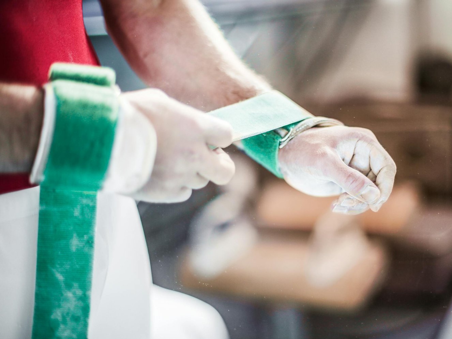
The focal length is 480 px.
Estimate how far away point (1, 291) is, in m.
0.518
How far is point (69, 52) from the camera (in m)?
0.570
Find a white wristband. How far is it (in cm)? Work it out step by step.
Location: (122, 148)
Edges: (41, 133), (154, 157)
Span in the image = sqrt((154 - 41)^2 + (157 - 133)^2) = 116 px
Physical span: about 10.5 cm
Distance from the camera = focal length * physical span / span in the image = 480 * 10.5 / 116 = 43.4 cm
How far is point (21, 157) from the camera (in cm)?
42.7
